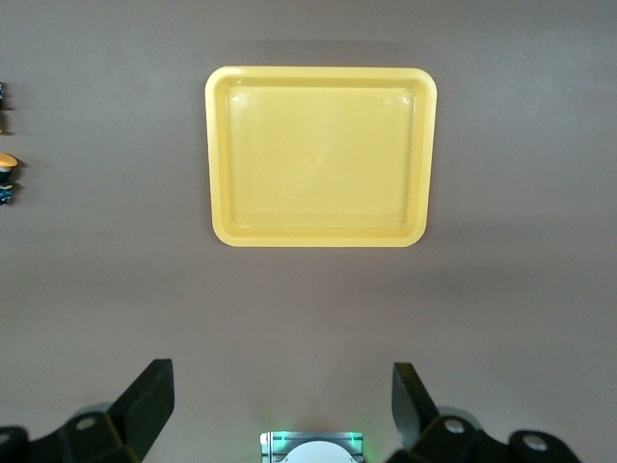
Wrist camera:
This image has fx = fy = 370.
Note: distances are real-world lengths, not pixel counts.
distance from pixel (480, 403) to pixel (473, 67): 23.3 in
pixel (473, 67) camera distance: 21.6 in
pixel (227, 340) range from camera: 26.0 in
